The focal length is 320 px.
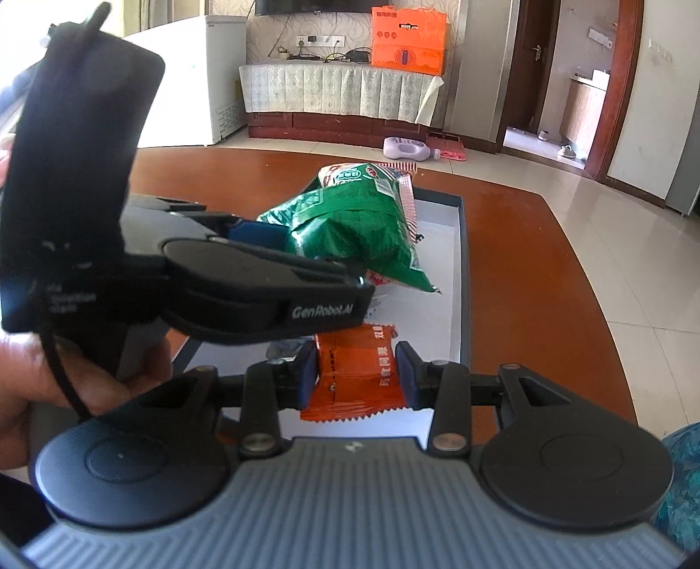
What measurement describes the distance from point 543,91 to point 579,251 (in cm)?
254.5

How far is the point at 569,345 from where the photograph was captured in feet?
0.791

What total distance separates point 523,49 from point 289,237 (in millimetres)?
3699

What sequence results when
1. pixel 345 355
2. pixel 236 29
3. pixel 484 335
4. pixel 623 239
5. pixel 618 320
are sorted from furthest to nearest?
pixel 236 29 > pixel 623 239 > pixel 618 320 > pixel 484 335 > pixel 345 355

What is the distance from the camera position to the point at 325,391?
109 millimetres

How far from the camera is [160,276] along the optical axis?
87mm

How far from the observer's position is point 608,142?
1827 millimetres

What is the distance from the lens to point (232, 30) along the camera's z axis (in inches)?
62.28

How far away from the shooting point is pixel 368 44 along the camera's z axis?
184.4cm

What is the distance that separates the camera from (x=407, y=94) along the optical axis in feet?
5.383

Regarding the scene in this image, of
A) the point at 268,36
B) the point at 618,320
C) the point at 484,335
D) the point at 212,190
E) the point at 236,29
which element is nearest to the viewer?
the point at 484,335

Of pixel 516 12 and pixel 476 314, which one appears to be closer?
pixel 476 314

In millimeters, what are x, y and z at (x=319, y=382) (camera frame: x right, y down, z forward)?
(-13, 41, 109)

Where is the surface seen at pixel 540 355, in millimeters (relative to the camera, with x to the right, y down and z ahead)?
(156, 76, 234)

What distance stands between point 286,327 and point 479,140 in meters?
2.371

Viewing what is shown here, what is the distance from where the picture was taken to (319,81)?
5.521ft

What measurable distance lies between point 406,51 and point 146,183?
1.616 m

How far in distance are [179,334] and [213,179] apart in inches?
11.92

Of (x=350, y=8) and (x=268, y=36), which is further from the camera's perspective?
(x=268, y=36)

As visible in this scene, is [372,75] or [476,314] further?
[372,75]

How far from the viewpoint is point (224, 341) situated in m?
0.097

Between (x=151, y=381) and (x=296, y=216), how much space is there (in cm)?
14.0

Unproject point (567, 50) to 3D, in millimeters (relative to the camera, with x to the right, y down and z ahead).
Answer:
(2279, -2343, 2314)
